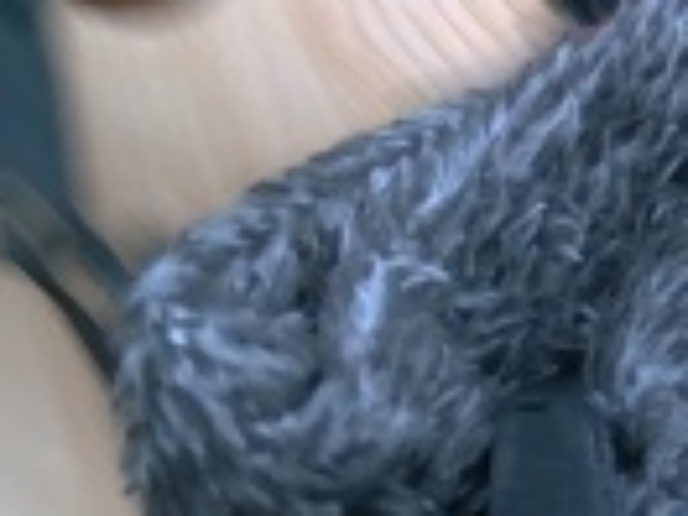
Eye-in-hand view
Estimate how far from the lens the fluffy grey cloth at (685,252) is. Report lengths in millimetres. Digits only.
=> 95
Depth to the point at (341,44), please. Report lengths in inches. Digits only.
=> 14.0
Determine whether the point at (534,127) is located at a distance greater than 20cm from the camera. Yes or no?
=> no
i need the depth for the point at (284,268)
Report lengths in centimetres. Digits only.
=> 9.8
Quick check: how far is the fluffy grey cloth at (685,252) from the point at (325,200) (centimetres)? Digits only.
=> 3.2
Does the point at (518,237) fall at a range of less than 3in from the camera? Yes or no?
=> no
